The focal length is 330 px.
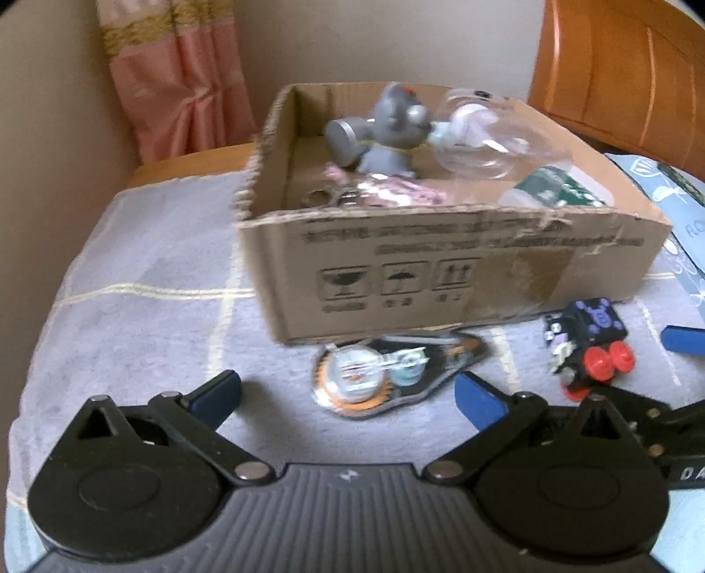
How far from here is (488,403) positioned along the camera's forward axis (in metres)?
0.104

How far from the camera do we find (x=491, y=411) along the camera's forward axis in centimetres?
10.1

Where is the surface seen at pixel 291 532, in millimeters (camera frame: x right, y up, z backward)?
(-9, -39, -43)

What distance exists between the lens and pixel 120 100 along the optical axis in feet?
1.328

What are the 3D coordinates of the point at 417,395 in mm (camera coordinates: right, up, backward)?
(31, -45, -141)

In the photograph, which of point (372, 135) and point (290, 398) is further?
point (372, 135)

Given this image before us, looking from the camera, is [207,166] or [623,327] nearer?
[623,327]

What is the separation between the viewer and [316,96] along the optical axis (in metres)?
0.279

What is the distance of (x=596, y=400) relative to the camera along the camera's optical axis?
7.5cm

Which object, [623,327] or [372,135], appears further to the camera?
[372,135]

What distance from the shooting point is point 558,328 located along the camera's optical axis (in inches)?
5.91

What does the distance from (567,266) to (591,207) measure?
0.035 metres

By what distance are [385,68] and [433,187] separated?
25.73 inches

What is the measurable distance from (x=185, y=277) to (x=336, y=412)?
0.421ft

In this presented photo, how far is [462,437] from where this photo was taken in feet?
0.436

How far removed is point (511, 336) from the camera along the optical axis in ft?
0.550

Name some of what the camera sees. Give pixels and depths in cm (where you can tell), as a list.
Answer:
- correction tape dispenser [388, 370]: 14.5 cm
- grey figurine [392, 132]: 19.8 cm
- cardboard box [441, 273]: 13.4 cm
- key ring [384, 194]
- pink curtain [176, 88]: 41.6 cm
- clear plastic capsule [480, 141]

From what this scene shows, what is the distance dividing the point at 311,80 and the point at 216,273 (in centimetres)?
72.7
